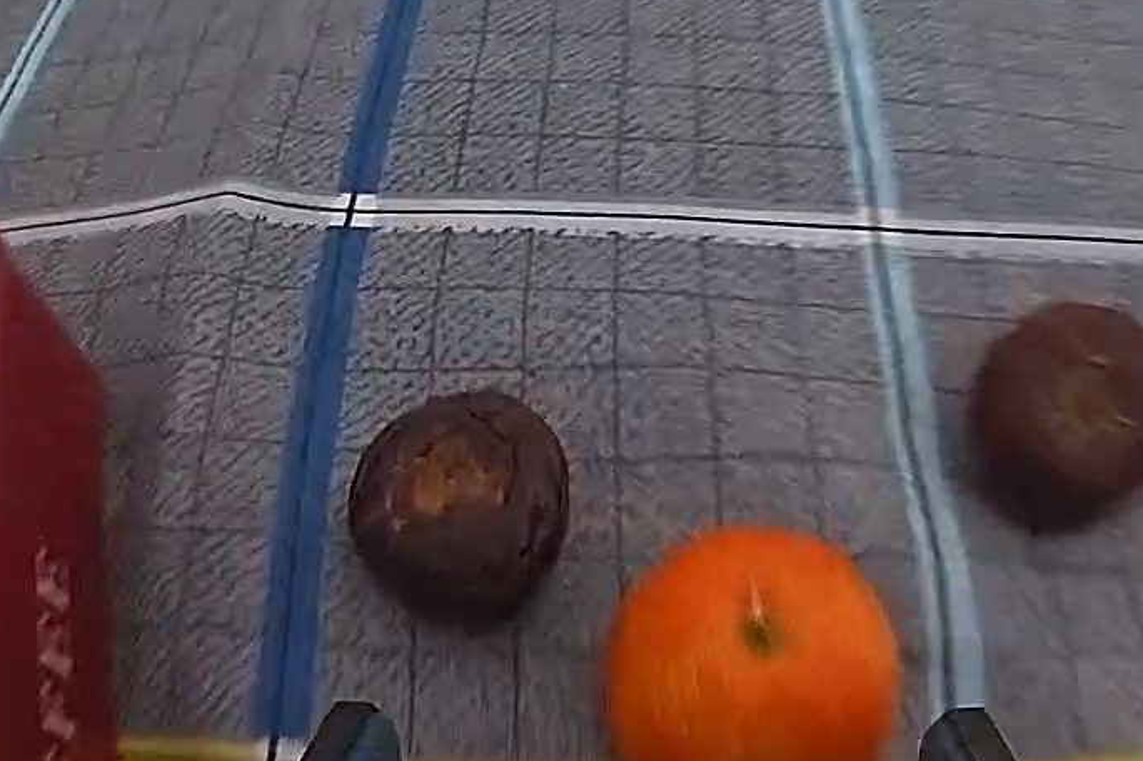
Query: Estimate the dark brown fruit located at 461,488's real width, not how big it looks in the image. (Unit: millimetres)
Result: 33 mm.
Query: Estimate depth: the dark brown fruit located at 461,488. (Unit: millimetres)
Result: 144 mm.
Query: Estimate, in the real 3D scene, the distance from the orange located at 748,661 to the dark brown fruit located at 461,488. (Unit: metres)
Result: 0.05 m.
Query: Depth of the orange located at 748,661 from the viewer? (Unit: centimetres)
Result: 12 cm.
